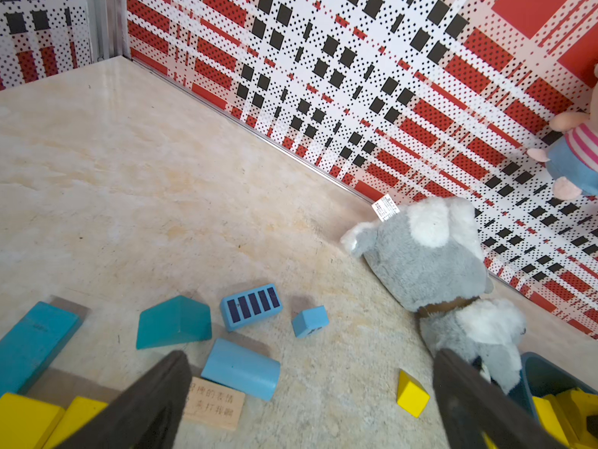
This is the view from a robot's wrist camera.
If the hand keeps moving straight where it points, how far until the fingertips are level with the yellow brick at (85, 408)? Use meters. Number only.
0.035
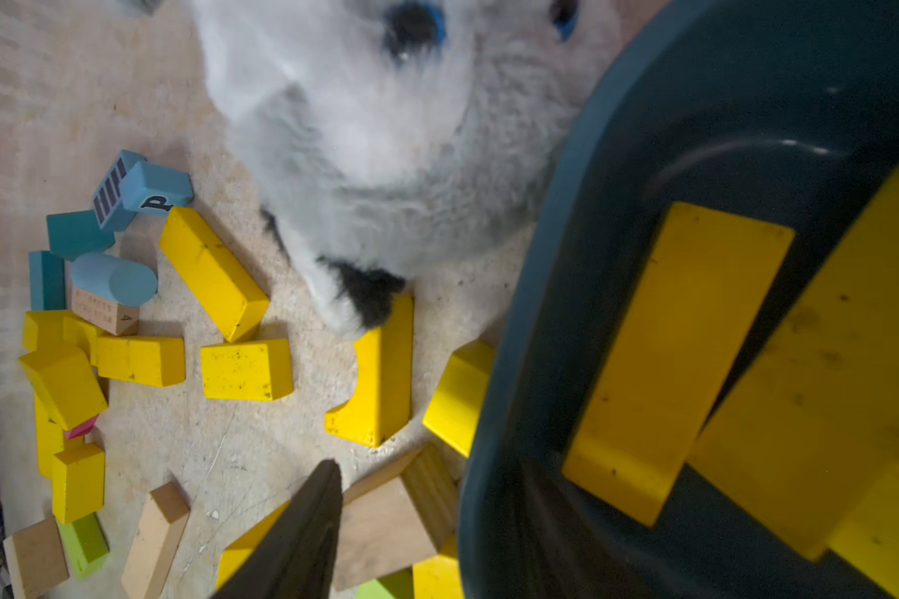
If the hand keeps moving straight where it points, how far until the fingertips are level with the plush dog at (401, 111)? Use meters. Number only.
0.012
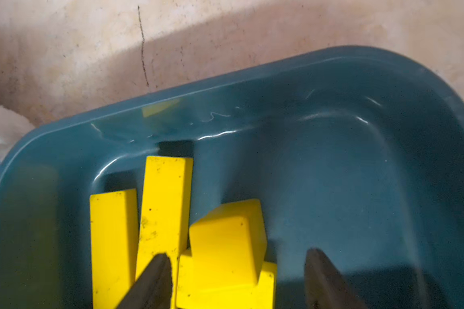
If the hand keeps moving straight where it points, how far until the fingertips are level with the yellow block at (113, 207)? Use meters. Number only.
0.079
